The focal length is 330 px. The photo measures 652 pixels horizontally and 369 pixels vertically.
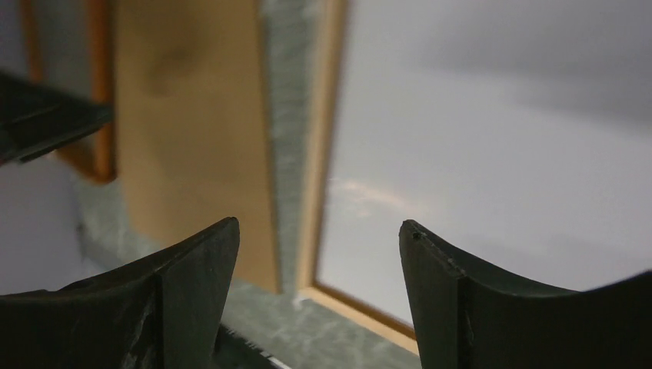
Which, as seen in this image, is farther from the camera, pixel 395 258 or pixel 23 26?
pixel 23 26

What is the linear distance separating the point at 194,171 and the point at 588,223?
0.379 meters

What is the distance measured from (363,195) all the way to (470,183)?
3.53 inches

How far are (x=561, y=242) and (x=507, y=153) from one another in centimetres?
7.1

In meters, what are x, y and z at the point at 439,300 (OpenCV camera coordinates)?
(0.030, 0.033, 0.094)

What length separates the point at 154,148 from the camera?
16.76 inches

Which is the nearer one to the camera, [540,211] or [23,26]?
[540,211]

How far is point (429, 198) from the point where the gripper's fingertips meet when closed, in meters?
0.139

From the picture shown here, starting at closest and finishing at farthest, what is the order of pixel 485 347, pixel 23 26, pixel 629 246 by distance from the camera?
1. pixel 485 347
2. pixel 629 246
3. pixel 23 26

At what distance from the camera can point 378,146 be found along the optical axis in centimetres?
27.0

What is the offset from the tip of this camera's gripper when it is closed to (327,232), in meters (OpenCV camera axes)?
(0.001, 0.030, 0.178)

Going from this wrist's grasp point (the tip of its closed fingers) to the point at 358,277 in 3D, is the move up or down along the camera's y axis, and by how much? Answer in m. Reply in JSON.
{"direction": "down", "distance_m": 0.073}

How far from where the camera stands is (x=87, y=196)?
0.583 meters

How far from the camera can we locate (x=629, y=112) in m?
0.185

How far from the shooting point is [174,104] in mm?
377

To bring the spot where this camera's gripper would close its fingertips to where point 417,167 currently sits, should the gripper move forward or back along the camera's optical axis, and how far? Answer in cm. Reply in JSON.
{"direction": "forward", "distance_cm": 10.9}

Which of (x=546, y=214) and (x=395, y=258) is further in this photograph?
(x=395, y=258)

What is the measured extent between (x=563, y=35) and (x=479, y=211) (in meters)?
0.122

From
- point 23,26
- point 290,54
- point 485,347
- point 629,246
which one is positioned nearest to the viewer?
point 485,347

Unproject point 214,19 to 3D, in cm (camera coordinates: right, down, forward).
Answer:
(-10.9, -15.2, 30.8)

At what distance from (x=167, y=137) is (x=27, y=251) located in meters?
0.436

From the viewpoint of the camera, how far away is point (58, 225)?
0.624m

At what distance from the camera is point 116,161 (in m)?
0.487

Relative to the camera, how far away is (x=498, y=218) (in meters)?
0.239

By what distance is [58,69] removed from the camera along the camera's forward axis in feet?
1.555

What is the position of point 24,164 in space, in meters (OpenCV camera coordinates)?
(-0.505, -0.031, 0.543)

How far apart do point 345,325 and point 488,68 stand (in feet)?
0.919
